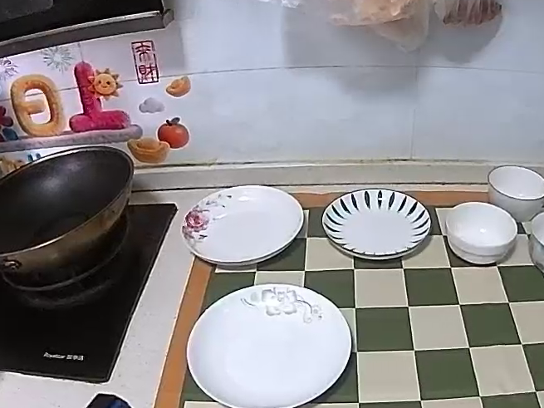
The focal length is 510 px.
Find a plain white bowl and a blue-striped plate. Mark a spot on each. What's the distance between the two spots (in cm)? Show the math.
Plain white bowl: at (521, 191), depth ≈ 84.4 cm
Blue-striped plate: at (378, 225), depth ≈ 86.9 cm
Gap across the image ≈ 25.6 cm
Depth gap = 86.9 - 84.4 = 2.5 cm
Distance = √(gap across the image² + depth gap²) = √(25.6² + 2.5²) = 25.7 cm
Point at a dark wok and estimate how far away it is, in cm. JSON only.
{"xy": [50, 218], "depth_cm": 79.3}
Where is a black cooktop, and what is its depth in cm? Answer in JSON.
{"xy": [8, 334], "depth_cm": 67.1}
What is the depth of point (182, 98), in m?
0.862
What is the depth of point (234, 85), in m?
0.850
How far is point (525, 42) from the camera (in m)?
0.787
